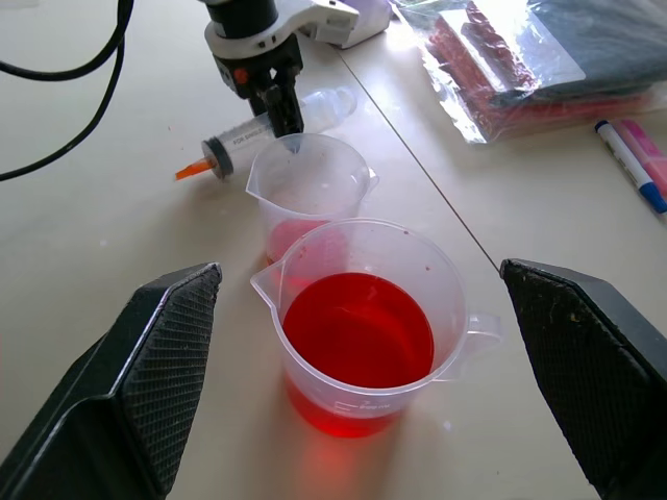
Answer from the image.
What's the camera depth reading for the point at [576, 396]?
2.8 in
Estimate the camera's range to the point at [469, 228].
14.3 in
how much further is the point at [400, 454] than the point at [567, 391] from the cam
7.1 in
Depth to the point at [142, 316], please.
2.7 in
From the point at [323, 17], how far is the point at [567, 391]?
12.1 in
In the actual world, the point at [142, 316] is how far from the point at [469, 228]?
13.2 in
